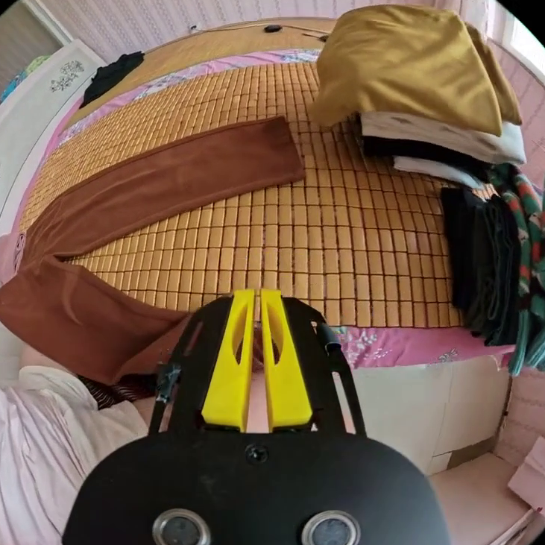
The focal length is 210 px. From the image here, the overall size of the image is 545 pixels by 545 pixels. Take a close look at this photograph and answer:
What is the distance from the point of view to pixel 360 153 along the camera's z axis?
1.376ft

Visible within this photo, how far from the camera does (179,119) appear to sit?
533 millimetres

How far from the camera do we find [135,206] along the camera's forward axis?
0.44 m

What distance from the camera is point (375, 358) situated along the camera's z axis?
0.34 m

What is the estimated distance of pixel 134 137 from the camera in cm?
54.7

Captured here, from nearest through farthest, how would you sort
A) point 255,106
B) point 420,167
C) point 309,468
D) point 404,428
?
point 309,468
point 420,167
point 255,106
point 404,428

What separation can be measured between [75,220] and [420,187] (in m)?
0.92

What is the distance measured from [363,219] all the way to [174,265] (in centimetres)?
38.2

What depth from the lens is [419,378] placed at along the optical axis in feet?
2.60

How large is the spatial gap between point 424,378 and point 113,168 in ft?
5.04

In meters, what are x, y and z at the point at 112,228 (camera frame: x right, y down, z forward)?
(-0.402, -0.121, 0.430)

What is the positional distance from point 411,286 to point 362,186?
220 millimetres

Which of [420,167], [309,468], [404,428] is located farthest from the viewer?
[404,428]

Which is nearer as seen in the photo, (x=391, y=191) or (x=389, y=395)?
(x=391, y=191)

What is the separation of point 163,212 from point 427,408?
135.3 cm

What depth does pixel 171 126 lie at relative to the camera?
52.8 cm

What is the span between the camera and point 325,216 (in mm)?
385

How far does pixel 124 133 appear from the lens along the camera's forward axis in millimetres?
569

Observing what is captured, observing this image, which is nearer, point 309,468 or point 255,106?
point 309,468

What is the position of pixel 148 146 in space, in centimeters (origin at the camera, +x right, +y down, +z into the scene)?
(-37.2, -40.1, 51.8)

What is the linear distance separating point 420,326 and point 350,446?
0.37m

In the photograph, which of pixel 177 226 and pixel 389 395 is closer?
pixel 177 226

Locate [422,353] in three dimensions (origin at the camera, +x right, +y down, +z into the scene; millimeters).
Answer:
(288, 145, 320)
